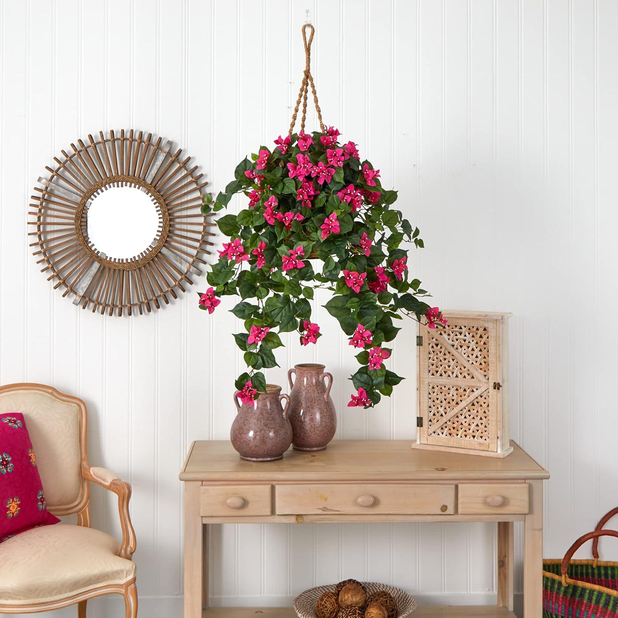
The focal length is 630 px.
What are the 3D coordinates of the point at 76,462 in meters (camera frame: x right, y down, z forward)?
(-0.83, 0.55, 2.24)

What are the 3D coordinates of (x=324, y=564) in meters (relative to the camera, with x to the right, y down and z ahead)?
(0.06, 0.97, 2.39)

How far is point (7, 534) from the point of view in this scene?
1968 millimetres

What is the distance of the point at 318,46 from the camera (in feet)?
7.67

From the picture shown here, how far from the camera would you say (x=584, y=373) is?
241cm

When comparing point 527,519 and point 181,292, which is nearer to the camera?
point 527,519

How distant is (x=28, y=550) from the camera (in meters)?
1.86

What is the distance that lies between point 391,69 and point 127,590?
1.99m

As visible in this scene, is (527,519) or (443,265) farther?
(443,265)

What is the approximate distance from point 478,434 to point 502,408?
12 cm

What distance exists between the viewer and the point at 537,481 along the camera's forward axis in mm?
1948

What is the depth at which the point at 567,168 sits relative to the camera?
239 cm

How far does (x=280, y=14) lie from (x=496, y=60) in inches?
32.5

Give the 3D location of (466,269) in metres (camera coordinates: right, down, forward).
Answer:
(0.60, -0.15, 2.39)

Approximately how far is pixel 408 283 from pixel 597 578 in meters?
1.35

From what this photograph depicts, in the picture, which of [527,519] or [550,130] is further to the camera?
[550,130]

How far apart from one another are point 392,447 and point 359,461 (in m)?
0.23

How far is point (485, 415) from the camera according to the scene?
211 centimetres

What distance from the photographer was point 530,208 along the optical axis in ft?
7.83

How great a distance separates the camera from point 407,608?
2.15 metres

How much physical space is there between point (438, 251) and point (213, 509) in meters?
1.23
